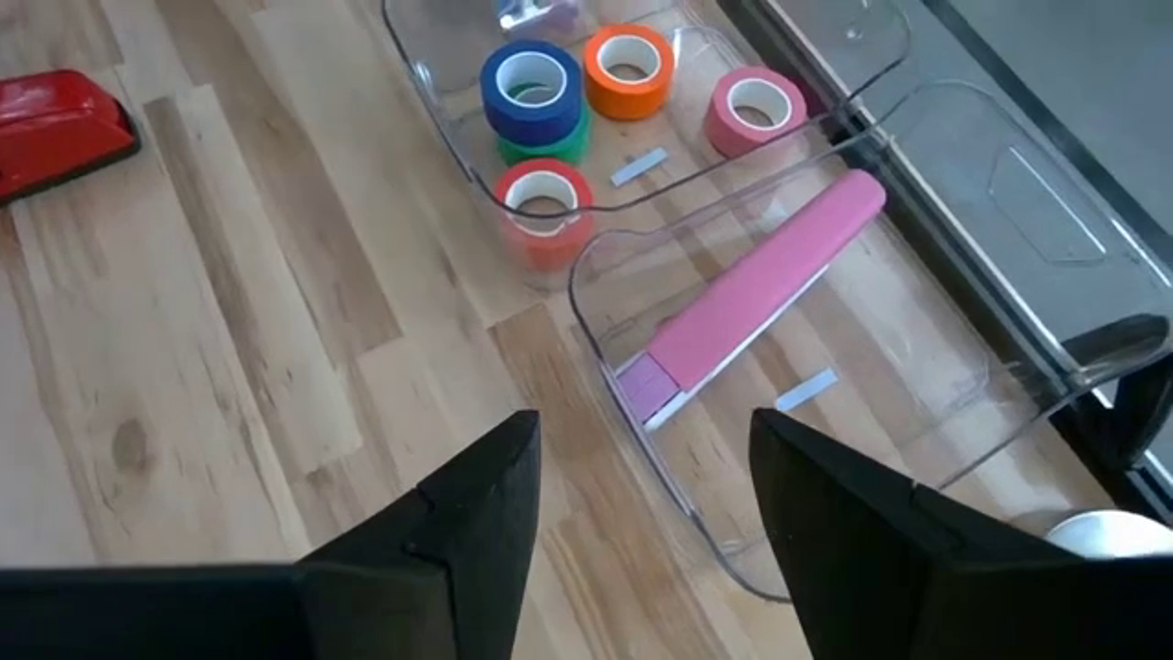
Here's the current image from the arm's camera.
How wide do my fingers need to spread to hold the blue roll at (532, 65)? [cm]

5.9cm.

